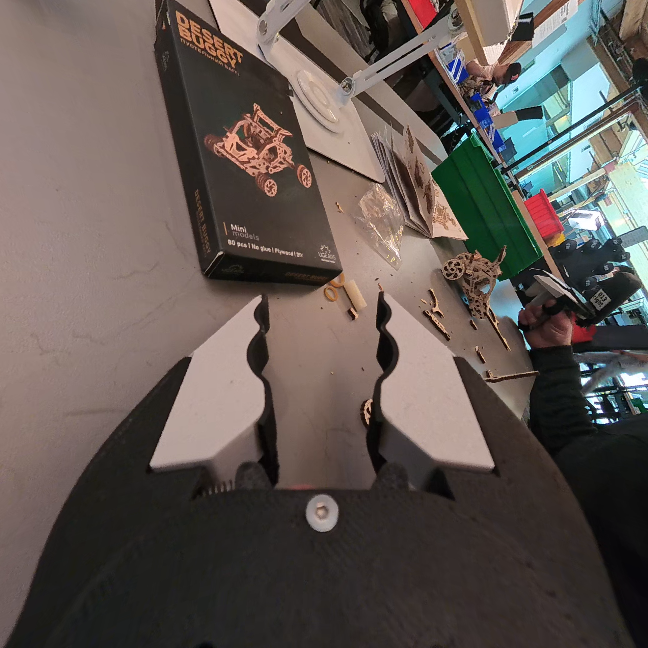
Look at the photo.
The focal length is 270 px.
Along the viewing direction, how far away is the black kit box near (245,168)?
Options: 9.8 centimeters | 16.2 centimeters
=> 16.2 centimeters
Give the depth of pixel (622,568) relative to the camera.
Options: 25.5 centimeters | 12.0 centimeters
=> 25.5 centimeters
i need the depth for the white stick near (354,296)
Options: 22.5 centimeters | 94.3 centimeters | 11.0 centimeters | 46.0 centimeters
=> 22.5 centimeters
